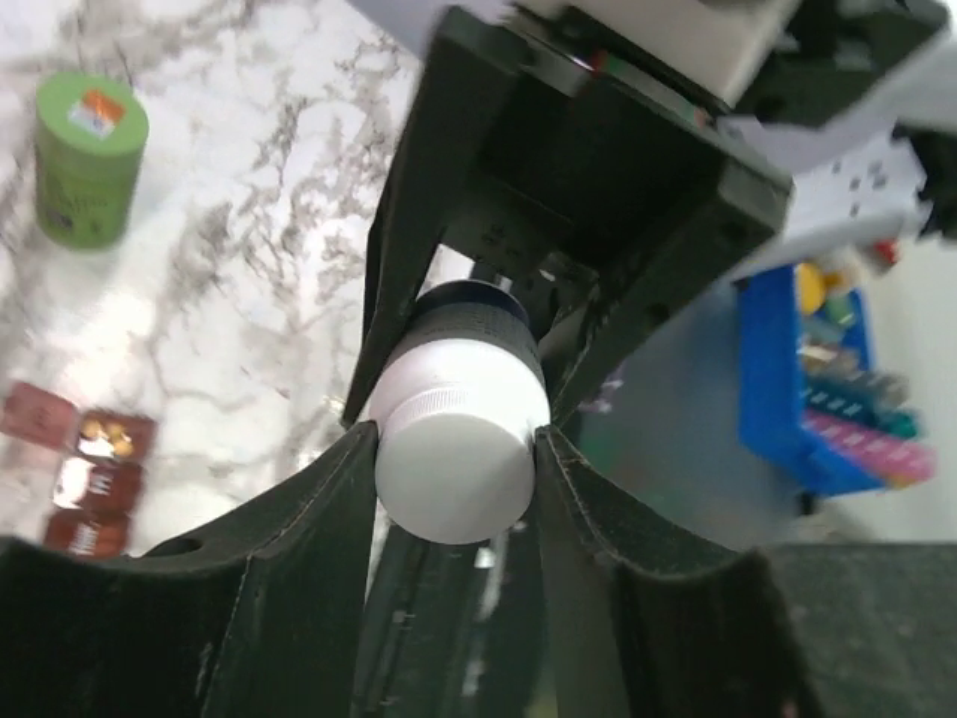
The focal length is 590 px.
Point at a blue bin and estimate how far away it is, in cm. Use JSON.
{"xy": [772, 433], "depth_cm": 69.5}
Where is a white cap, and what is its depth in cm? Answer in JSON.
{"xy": [456, 407], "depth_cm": 13.4}
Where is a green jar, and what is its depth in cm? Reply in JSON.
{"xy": [91, 120], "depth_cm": 29.7}
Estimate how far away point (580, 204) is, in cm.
17.5
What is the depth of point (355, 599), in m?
0.119
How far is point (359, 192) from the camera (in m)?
0.522
